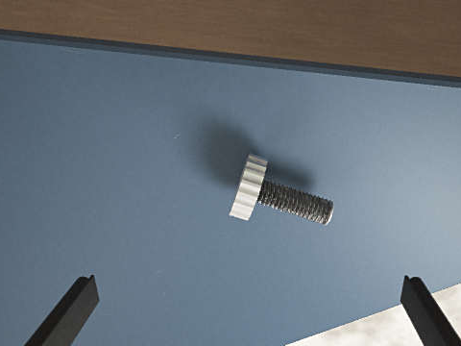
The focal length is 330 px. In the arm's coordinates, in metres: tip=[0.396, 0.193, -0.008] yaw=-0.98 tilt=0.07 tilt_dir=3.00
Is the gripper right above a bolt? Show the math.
Bolt: pixel (276, 195)
Spot straight below the gripper: (261, 188)
Error right in the image ≈ 0.008 m
Error up in the image ≈ 0.006 m, after correcting for the viewing angle (in raw pixels, the point is below the landing spot)
Image right, in the arm's axes = (cos(yaw), sin(yaw)) = (cos(-0.98), sin(-0.98)) = (0.557, -0.830)
Image up, in the arm's axes = (-sin(yaw), cos(yaw)) = (0.830, 0.557)
Move = error right * image right + error up * image up = 0.008 * (0.557, -0.830) + 0.006 * (0.830, 0.557) = (0.009, -0.003) m
Goal = tip + move = (0.396, 0.193) + (0.009, -0.003) = (0.405, 0.190) m
Length of the move = sqrt(0.009^2 + (-0.003)^2) = 0.009 m
Lined up (within 0.02 m)? 0.009 < 0.02, so yes
